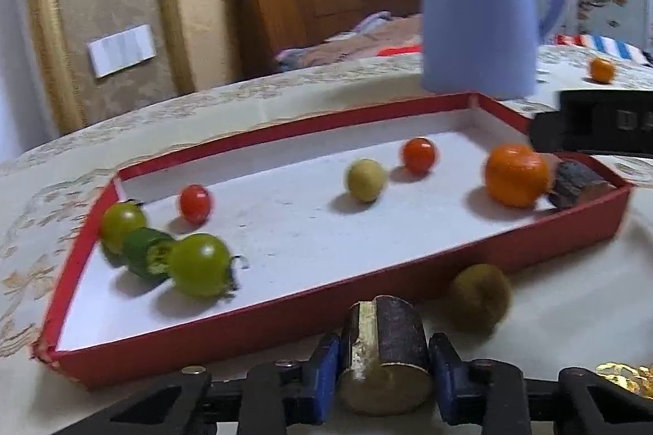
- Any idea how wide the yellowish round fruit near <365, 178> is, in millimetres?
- 25 millimeters.
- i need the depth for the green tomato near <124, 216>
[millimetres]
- 230 millimeters.
